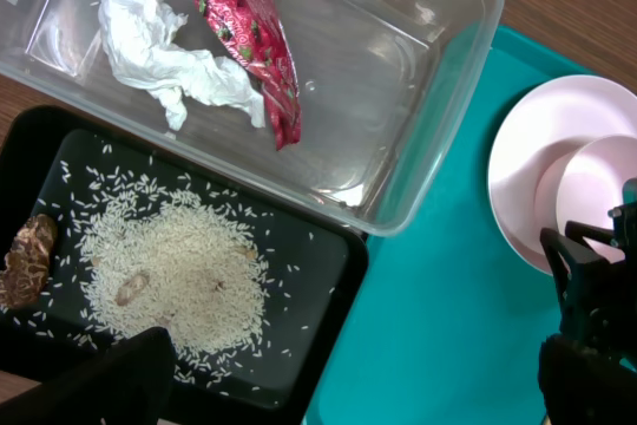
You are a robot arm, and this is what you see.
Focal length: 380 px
**Question:** Up or down relative to the camera picture to get the arm pointing at the white tissue?
**Answer:** Up.

**Question:** Sideways, where's the red wrapper compared to the fingertips?
**Answer:** 86 mm left.

**Question:** What is the distance that the fingertips are from the black tray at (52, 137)?
**Answer:** Approximately 321 mm.

**Question:** Relative to the gripper, is the white tissue on the left? Reply YES or NO.
**Answer:** YES.

